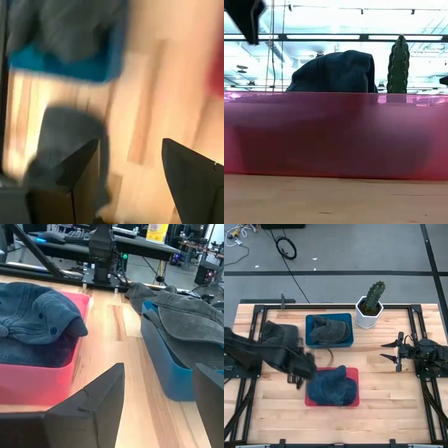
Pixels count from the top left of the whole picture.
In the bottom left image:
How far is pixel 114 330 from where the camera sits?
0.47 meters

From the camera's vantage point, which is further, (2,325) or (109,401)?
(2,325)

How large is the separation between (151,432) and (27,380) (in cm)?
16.1

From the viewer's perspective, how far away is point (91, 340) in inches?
16.48

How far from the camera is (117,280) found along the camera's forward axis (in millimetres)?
764

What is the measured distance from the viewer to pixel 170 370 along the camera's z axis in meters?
0.28

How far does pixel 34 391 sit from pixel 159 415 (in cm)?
16.5

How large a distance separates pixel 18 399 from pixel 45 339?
80 mm

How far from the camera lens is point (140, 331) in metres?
0.48

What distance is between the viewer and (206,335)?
0.30m

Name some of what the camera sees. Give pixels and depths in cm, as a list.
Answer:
- blue hat [13,311]: 31.7 cm
- bins [179,383]: 26.8 cm
- grey hat [193,317]: 34.0 cm

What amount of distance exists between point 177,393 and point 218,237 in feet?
14.12

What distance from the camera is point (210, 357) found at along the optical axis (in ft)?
0.99

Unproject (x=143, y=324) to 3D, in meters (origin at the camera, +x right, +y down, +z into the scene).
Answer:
(0.071, -0.026, 0.443)

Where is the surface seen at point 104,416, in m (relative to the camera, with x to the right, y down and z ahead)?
(-0.002, 0.026, 0.067)

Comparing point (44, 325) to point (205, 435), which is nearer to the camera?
point (205, 435)

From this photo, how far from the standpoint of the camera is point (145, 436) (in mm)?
244
